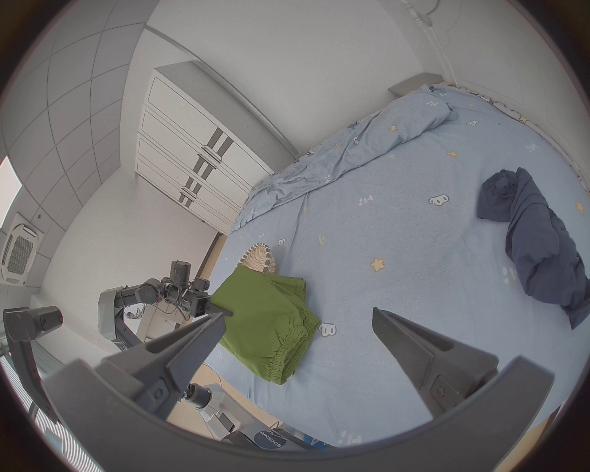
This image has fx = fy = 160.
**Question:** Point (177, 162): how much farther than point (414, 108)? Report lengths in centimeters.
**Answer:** 100.5

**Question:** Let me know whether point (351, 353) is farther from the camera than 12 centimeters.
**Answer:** yep

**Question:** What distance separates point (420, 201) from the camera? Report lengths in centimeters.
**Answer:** 35.8

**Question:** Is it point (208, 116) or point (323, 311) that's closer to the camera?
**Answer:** point (323, 311)

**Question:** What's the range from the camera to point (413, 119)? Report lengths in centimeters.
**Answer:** 45.6

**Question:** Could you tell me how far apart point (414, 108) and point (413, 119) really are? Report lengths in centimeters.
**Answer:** 7.7

